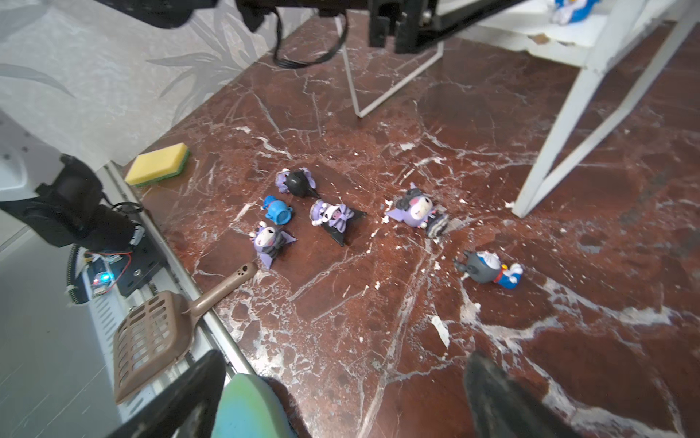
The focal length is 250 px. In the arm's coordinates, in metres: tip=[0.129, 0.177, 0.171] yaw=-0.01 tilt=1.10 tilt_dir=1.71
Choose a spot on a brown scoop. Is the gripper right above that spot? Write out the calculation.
Brown scoop: at (154, 333)
Spot straight below the gripper: (388, 386)
Offset right in the image ~ -0.263 m
Offset up in the image ~ 0.053 m
Image right, in the arm's axes = (cos(yaw), sin(yaw)) = (cos(-0.01), sin(-0.01)) = (1.000, -0.010)
Image up, in the arm's axes = (-sin(yaw), cos(yaw)) = (0.010, 1.000)
Move = offset right * image right + offset up * image up = -0.263 * (1.000, -0.010) + 0.053 * (0.010, 1.000) = (-0.262, 0.056) m
Goal = tip + move = (0.129, 0.177) + (-0.262, 0.056) = (-0.133, 0.233) m
Length of the move = sqrt((-0.262)**2 + 0.056**2) = 0.268 m
Lined up (within 0.02 m)? 0.268 >= 0.02, so no
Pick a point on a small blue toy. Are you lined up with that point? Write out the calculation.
Small blue toy: at (280, 212)
Spot straight below the gripper: (388, 386)
Offset right in the image ~ -0.121 m
Offset up in the image ~ 0.191 m
Image right, in the arm's axes = (cos(yaw), sin(yaw)) = (cos(-0.01), sin(-0.01)) = (1.000, -0.010)
Image up, in the arm's axes = (-sin(yaw), cos(yaw)) = (0.010, 1.000)
Move = offset right * image right + offset up * image up = -0.121 * (1.000, -0.010) + 0.191 * (0.010, 1.000) = (-0.119, 0.192) m
Goal = tip + move = (0.129, 0.177) + (-0.119, 0.192) = (0.010, 0.369) m
Length of the move = sqrt((-0.119)**2 + 0.192**2) = 0.226 m
Lined up (within 0.02 m)? 0.226 >= 0.02, so no
